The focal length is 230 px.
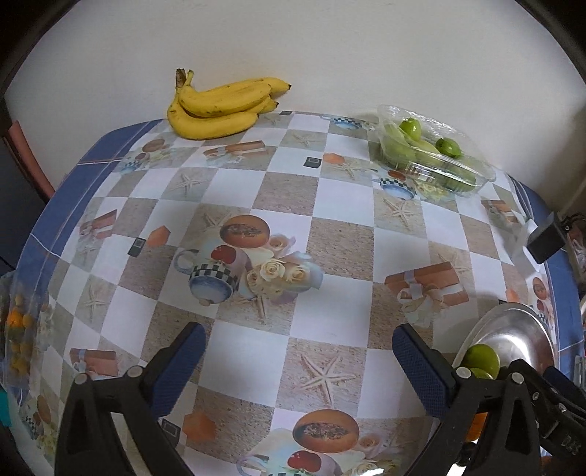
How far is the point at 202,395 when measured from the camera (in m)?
0.151

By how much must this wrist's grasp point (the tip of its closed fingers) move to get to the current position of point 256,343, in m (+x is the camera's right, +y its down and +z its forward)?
(-0.033, 0.036, 0.046)

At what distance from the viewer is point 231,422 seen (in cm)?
14.1

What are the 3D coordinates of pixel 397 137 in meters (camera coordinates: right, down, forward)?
(0.136, -0.164, 0.252)

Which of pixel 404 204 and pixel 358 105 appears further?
pixel 358 105

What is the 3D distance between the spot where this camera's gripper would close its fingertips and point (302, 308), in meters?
0.061

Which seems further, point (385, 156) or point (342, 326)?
point (385, 156)

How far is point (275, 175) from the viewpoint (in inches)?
10.48

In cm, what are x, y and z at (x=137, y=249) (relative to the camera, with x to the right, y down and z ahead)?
(-18.8, -0.9, 21.6)

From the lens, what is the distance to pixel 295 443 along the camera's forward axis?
0.440 ft

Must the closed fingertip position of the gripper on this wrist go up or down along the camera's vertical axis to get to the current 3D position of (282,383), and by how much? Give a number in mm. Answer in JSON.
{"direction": "down", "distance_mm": 66}

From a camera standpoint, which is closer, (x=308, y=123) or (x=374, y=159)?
(x=374, y=159)

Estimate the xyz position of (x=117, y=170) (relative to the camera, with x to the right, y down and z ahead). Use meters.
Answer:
(-0.333, -0.162, 0.294)

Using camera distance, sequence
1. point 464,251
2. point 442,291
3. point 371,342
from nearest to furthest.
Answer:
1. point 371,342
2. point 442,291
3. point 464,251

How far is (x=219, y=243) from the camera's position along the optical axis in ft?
0.723

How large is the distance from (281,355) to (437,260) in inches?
7.39

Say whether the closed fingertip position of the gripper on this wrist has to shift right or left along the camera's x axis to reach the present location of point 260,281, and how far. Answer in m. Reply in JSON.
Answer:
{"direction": "left", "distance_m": 0.032}

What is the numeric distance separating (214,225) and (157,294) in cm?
9.6

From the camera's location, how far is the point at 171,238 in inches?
8.78

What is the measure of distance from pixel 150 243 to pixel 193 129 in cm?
21.1

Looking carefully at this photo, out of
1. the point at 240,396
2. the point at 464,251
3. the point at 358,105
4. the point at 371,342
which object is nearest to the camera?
the point at 240,396

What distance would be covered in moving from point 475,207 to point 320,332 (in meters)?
0.299

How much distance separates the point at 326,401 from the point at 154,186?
33.3 centimetres

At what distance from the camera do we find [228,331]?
18.0cm

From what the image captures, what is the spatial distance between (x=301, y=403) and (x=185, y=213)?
0.233 metres

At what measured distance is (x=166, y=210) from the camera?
0.242m

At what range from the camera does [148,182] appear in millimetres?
269
